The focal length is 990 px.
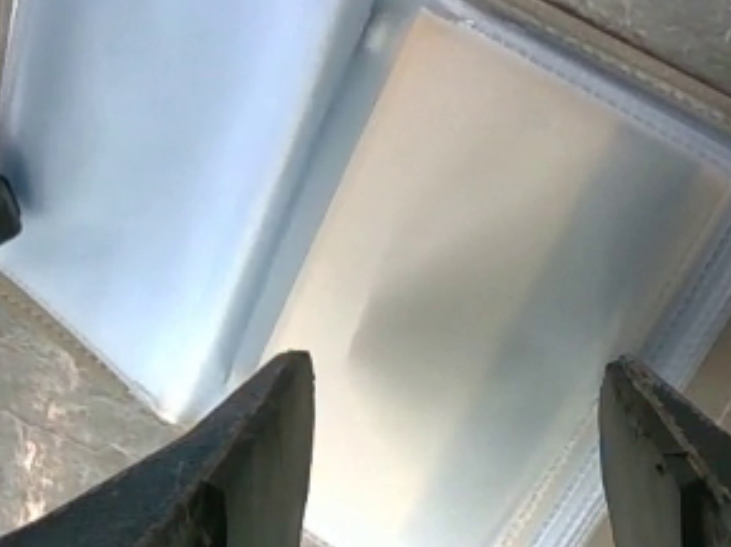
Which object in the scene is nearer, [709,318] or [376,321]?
[709,318]

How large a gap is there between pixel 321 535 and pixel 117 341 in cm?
5.4

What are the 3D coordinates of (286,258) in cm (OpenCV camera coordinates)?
(-1.3, -0.3, 17.3)

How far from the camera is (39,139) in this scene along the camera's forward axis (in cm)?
19.0

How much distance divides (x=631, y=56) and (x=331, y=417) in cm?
8.1

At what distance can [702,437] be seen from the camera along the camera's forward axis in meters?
0.106

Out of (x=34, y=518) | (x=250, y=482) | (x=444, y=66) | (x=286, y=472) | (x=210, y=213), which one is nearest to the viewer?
(x=250, y=482)

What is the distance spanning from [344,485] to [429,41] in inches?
3.17

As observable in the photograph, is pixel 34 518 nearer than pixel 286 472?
No

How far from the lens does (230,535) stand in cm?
9.7

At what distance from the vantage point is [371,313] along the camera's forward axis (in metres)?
0.169

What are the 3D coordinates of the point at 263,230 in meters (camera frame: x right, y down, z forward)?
(-0.017, -0.007, 0.172)

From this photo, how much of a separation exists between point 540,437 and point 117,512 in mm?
86

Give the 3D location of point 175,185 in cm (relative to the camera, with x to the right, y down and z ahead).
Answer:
(-3.3, -1.6, 17.8)

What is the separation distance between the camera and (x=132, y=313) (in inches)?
7.52

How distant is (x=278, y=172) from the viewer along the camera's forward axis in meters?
0.167

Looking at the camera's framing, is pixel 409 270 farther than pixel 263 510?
Yes

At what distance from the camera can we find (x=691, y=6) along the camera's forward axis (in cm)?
13.8

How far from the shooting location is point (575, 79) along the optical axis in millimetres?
142

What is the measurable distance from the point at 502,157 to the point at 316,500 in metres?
0.075

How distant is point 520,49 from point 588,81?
1.2cm

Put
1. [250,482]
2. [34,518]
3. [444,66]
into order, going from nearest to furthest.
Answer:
[250,482] → [444,66] → [34,518]

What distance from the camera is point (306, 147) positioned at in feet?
0.537
